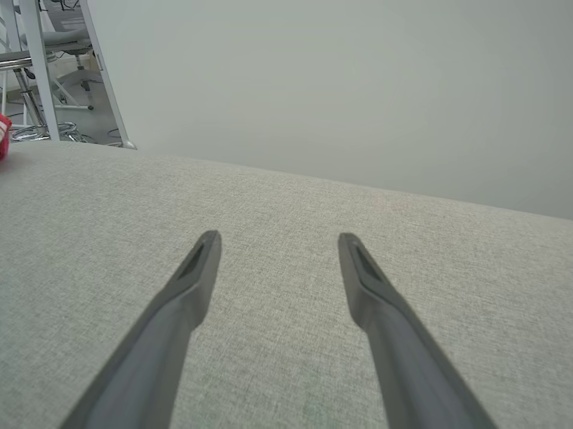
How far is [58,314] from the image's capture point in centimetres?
16.6

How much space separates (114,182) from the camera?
311 millimetres

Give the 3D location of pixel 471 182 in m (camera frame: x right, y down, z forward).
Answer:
(0.289, -0.050, 0.469)

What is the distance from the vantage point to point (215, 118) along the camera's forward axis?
605mm

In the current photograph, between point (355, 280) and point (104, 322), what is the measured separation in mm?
153

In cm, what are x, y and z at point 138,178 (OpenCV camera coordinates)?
(-16.7, -4.1, 32.1)

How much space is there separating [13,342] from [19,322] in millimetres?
15

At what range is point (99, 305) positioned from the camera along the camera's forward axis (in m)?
0.172

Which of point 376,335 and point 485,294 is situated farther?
point 485,294

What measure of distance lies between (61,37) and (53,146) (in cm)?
230.6

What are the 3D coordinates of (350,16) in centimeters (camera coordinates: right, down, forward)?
(9.1, -28.1, 41.4)

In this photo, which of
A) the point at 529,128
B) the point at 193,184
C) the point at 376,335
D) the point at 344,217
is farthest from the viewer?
the point at 529,128

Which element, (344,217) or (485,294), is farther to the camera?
(344,217)

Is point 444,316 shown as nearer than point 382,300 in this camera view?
No

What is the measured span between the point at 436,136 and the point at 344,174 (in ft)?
0.524

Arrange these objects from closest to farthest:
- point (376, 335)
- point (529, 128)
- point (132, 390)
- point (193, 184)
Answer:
point (132, 390)
point (376, 335)
point (193, 184)
point (529, 128)

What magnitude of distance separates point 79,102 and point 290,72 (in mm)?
2465

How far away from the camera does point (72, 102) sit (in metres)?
1.986

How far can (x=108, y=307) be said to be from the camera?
0.171 meters

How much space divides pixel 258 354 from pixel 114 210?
19.9cm

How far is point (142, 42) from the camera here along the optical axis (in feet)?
1.903

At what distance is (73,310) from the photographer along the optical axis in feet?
0.555

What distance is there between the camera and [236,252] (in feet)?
0.700
